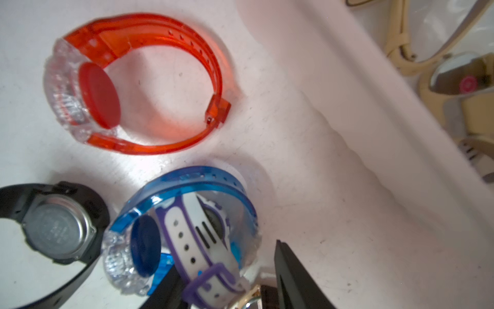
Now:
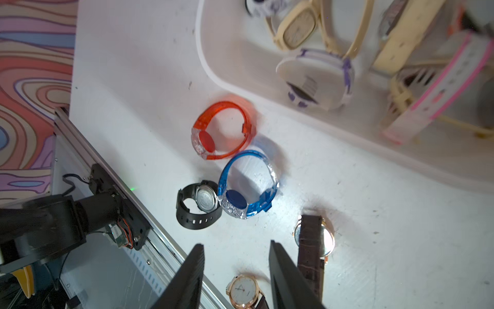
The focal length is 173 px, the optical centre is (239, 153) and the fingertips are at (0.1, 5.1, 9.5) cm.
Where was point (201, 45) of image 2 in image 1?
out of view
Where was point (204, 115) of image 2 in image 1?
[110, 26]
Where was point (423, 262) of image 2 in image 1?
out of view
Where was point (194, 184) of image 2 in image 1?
[32, 186]
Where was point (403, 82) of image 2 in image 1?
[467, 150]
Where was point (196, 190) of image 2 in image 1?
[33, 202]
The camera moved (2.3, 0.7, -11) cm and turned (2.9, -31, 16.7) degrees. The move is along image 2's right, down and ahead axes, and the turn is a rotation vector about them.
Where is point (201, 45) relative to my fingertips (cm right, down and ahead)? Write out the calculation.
Same point in image 1: out of view, so can't triangulate
Depth by eye ≈ 16.5 cm
Right of the camera ≈ -3.7 cm
Down from the camera ≈ -9.6 cm
Offset = (right, down, depth) − fingertips = (-3.7, -9.6, 16.5) − (0.1, 5.1, 9.5) = (-3.8, -14.7, 7.0) cm
Between the fingers? no
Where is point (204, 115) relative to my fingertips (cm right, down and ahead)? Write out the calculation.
Same point in image 1: (110, 26)
Lens distortion: small
Without the rotation = (110, 26) rotated by (-2.9, 31, -16.7) degrees = (202, 85)
Parallax in y = 85 − 115 = -30 px
Pixels from centre = 85 − 153 = -68 px
Depth = (focal length × move down − pixels from centre × move ahead) ÷ parallax = (173 × 0.7 − (-68) × (-11)) ÷ (-30) = (121.1 − 748) ÷ (-30) = -626.9 ÷ (-30) = 20.9 cm
Right of the camera ≈ -4.3 cm
Down from the camera ≈ -4.3 cm
Offset = (right, down, depth) − fingertips = (-4.3, -4.3, 20.9) − (0.1, 5.1, 9.5) = (-4.4, -9.4, 11.4) cm
Between the fingers? no
